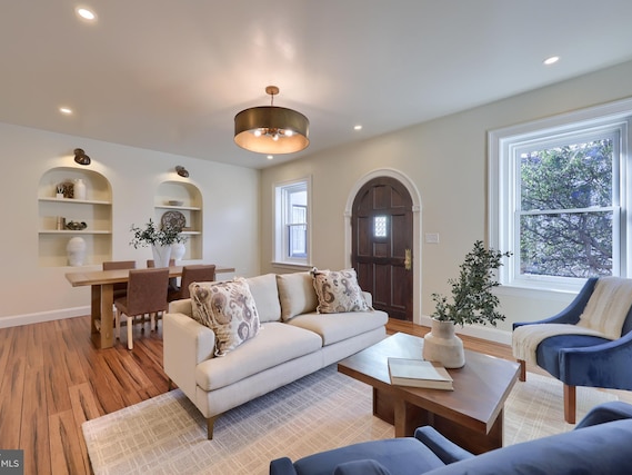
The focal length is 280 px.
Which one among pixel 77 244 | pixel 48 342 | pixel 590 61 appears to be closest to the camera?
pixel 590 61

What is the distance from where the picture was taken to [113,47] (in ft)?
6.98

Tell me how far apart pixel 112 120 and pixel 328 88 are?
9.27 feet

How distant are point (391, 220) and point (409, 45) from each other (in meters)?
2.32

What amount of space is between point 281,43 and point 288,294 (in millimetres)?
2130

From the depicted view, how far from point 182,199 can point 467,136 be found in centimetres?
492

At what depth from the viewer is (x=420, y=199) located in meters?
3.85

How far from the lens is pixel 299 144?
8.40ft

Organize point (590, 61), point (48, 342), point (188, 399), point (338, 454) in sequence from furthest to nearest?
point (48, 342) → point (590, 61) → point (188, 399) → point (338, 454)

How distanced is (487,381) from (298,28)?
8.39ft

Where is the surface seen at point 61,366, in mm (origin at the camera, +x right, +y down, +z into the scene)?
(-2381, 1202, 2479)

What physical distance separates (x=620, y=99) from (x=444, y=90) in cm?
144

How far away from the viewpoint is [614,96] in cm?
265

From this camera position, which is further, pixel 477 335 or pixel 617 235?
pixel 477 335

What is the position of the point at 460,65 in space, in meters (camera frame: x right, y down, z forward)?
(1.26, -1.52, 2.54)

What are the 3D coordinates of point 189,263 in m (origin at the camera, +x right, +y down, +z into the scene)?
(-2.48, 0.50, 5.29)

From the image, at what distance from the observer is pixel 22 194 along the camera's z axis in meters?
3.63

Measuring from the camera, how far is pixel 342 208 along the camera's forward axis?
15.4ft

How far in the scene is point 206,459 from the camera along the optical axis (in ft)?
4.96

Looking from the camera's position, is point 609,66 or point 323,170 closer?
point 609,66

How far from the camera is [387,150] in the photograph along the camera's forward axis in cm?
417

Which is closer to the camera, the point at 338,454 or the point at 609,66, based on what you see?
the point at 338,454

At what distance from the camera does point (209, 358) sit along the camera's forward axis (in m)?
1.77
